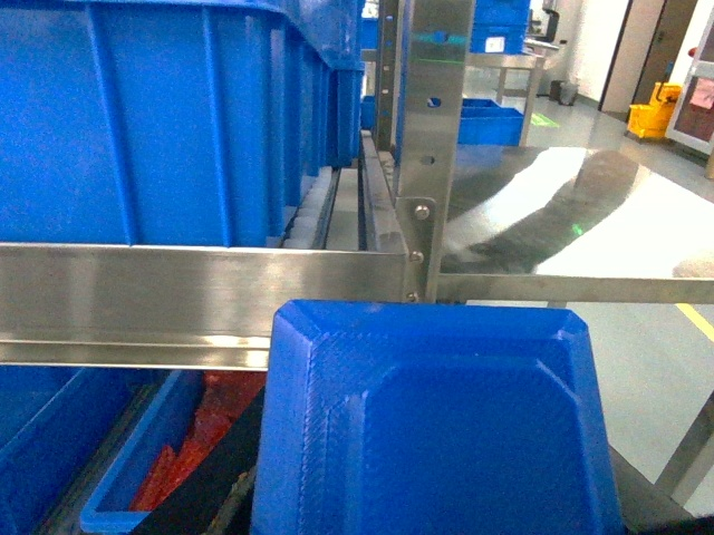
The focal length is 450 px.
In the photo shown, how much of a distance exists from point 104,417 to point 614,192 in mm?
1080

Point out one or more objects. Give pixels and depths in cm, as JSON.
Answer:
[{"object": "steel shelf rail", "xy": [190, 294], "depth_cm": 31.3}, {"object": "large bright-blue shelf container", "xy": [166, 124], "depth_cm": 27.7}]

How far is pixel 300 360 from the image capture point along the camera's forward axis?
63mm

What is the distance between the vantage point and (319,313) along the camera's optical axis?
0.218 feet

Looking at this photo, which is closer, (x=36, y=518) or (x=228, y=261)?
(x=228, y=261)

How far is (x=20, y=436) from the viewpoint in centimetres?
67.1

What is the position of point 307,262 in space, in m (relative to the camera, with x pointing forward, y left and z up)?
(0.308, 0.040, 0.011)

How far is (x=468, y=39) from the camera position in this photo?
345 mm

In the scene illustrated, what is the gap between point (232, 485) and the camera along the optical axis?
0.065 metres

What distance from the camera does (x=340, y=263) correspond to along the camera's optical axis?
31.0 cm

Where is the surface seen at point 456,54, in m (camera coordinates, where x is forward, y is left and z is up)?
(0.350, -0.071, 0.175)

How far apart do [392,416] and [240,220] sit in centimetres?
26.7

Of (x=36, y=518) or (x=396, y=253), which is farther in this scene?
(x=36, y=518)

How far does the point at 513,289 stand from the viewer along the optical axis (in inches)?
22.36

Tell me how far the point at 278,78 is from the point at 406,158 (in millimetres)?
143

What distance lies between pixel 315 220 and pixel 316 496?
17.55 inches

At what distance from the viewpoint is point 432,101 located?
1.222ft

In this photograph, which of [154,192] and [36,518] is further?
[36,518]
